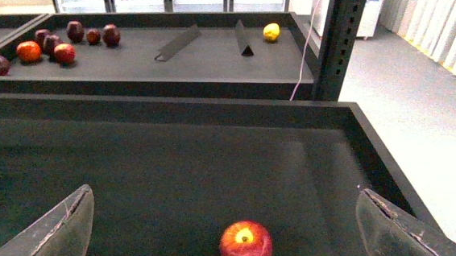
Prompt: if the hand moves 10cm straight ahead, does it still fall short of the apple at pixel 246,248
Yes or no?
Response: Yes.

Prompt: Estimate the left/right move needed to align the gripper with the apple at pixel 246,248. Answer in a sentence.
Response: Relative to the jaws, the side-to-side position of the apple at pixel 246,248 is 6.3cm right.

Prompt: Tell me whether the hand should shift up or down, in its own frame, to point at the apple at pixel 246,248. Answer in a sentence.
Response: In the gripper frame, pointing straight at the apple at pixel 246,248 requires the gripper to move down.

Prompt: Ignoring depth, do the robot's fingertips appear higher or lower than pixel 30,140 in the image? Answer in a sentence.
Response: The robot's fingertips are lower in the image.

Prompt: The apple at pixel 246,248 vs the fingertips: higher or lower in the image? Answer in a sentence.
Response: The apple at pixel 246,248 is lower in the image.

